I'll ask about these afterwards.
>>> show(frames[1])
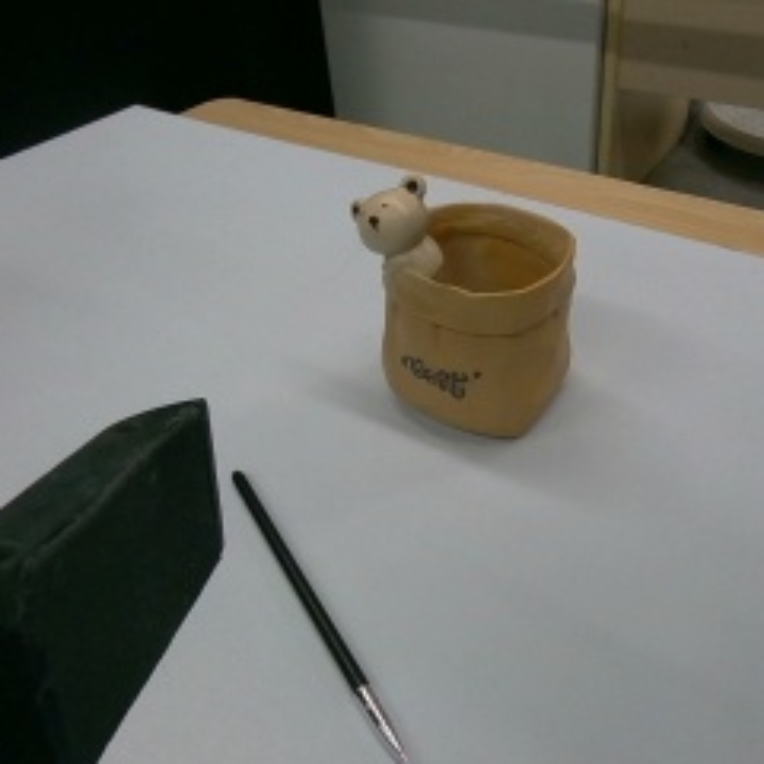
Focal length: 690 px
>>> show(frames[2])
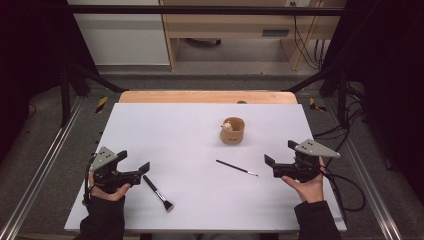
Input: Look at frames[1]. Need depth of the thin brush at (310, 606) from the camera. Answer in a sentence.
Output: From where the picture was taken, the thin brush at (310, 606) is about 241 mm away.
